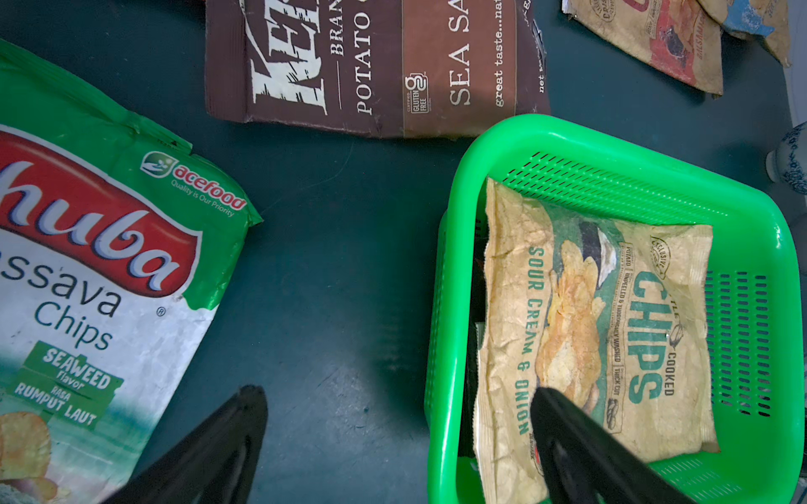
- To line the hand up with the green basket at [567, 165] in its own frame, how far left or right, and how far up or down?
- right by 4.9 in and up by 1.7 in
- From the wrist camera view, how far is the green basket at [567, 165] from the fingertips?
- 7.7 in
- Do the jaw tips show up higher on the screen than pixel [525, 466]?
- yes
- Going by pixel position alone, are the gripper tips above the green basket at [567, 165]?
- no
